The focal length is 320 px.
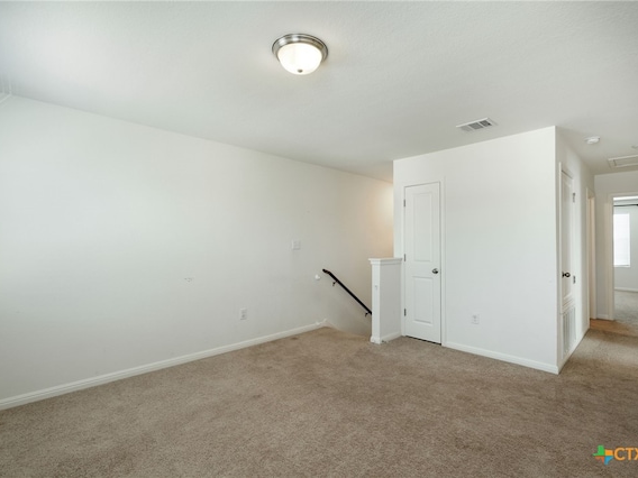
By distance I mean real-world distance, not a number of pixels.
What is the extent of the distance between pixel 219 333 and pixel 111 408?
1.33 meters

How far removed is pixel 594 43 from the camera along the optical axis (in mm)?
1796

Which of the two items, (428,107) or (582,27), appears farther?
(428,107)

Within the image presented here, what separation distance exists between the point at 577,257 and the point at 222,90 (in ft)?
14.5

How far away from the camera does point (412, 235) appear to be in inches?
168

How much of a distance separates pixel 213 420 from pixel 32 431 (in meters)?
1.19

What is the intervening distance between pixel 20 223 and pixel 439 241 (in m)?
4.09

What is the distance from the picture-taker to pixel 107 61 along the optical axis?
2.12m

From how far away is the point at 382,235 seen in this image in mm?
5883

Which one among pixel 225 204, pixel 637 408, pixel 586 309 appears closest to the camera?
pixel 637 408

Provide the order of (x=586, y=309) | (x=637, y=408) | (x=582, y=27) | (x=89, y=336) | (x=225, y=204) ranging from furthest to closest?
(x=586, y=309) > (x=225, y=204) > (x=89, y=336) > (x=637, y=408) > (x=582, y=27)

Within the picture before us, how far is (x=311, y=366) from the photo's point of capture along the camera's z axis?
10.8ft

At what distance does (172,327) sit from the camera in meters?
3.42

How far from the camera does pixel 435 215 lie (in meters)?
4.03

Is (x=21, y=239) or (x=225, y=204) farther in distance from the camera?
(x=225, y=204)

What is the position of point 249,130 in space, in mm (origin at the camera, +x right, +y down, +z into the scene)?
(-707, -1119, 3380)

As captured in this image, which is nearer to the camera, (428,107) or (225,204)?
(428,107)

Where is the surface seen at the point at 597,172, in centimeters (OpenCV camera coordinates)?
(445, -107, 503)

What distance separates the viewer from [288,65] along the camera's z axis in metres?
1.94

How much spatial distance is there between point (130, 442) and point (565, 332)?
13.3ft

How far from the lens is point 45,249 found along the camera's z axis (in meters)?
2.75

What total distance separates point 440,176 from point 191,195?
9.63 ft

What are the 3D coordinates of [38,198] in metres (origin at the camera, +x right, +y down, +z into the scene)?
(-2.27, -0.33, 2.73)
